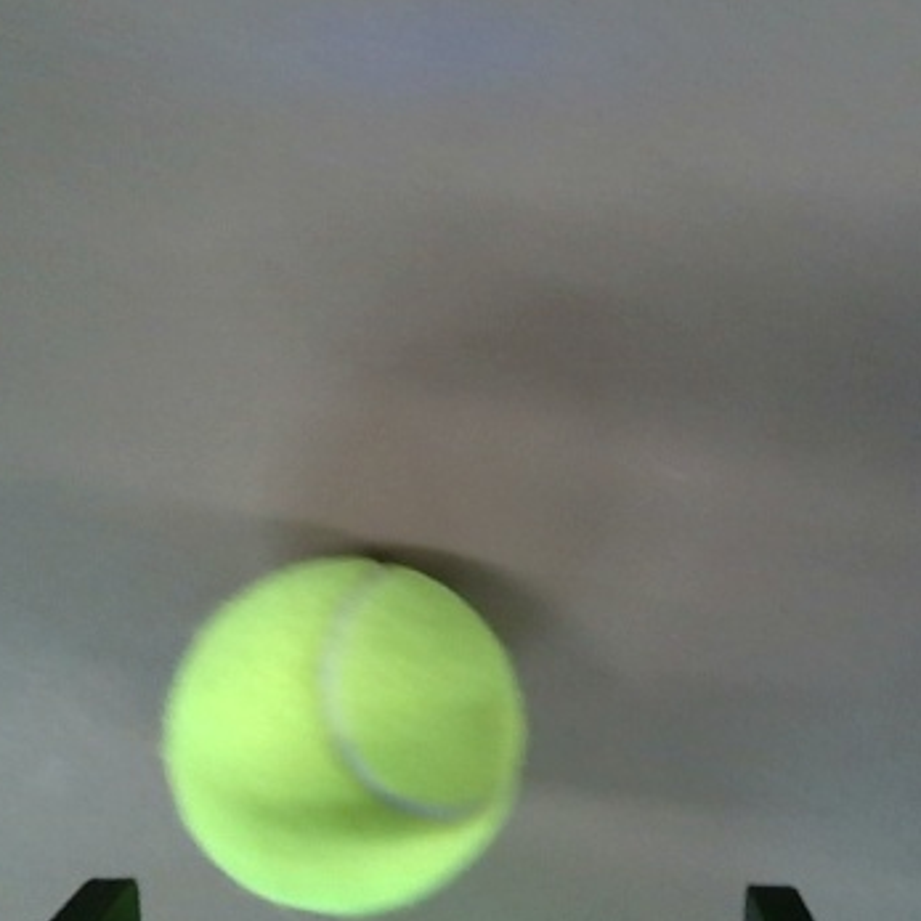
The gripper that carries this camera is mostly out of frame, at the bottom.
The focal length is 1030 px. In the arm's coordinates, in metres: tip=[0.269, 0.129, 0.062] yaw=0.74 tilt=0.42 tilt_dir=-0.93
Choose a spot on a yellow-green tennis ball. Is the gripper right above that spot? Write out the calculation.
Yellow-green tennis ball: pixel (343, 715)
Going straight down, the gripper lands at: (464, 779)
Offset right in the image ≈ -0.020 m
Offset up in the image ≈ 0.015 m
Image right, in the arm's axes = (cos(yaw), sin(yaw)) = (cos(0.74), sin(0.74)) = (0.738, 0.674)
Image up, in the arm's axes = (-sin(yaw), cos(yaw)) = (-0.674, 0.738)
Move = offset right × image right + offset up × image up = -0.020 × (0.738, 0.674) + 0.015 × (-0.674, 0.738) = (-0.025, -0.002) m
New position = tip + move = (0.269, 0.129) + (-0.025, -0.002) = (0.244, 0.127) m
Distance to move = √((-0.025)² + (-0.002)²) = 0.025 m
Lined up (within 0.02 m)? 0.025 ≥ 0.02, so no
